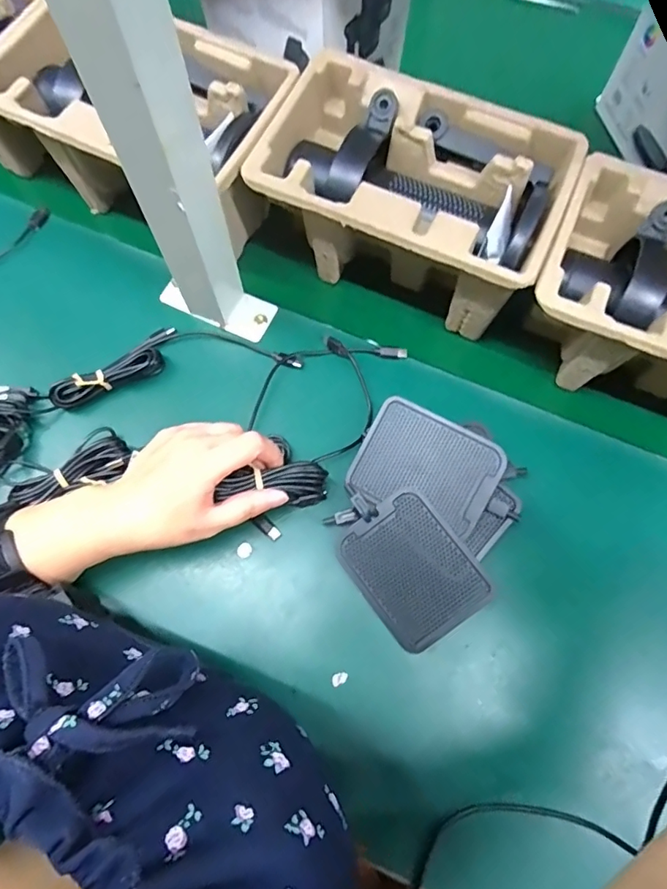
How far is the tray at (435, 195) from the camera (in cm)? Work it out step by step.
Opposite edges: (265, 130), (551, 246)
Real span: about 25.8 cm
Span in pixels = sqrt((551 - 265)^2 + (246 - 130)^2) = 309 px
Focal length: about 510 px
Depth = focal length * real span / span in pixels = 510 * 25.8 / 309 = 42.6 cm
